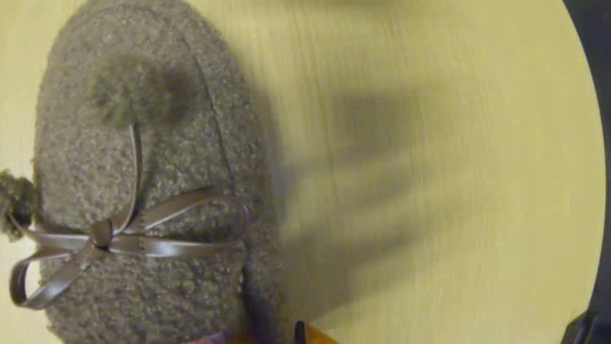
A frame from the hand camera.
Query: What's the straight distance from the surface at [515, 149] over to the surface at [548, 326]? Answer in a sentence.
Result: The estimated distance from the surface at [548, 326] to the surface at [515, 149] is 18.6 centimeters.
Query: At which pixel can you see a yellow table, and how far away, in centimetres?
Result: [432, 156], 18.4 centimeters
